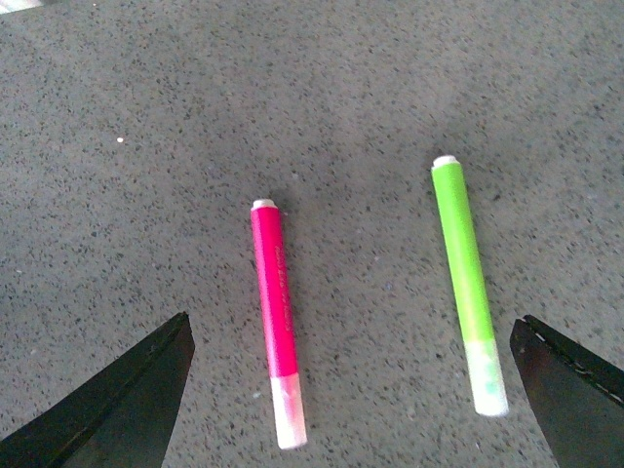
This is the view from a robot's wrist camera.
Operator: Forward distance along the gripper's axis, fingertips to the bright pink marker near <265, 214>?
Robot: Roughly 4.6 in
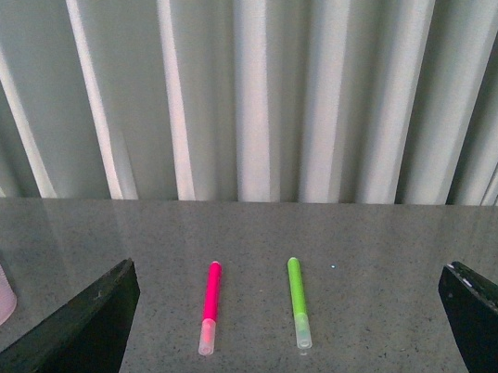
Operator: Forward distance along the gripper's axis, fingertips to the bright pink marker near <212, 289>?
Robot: Roughly 10.2 in
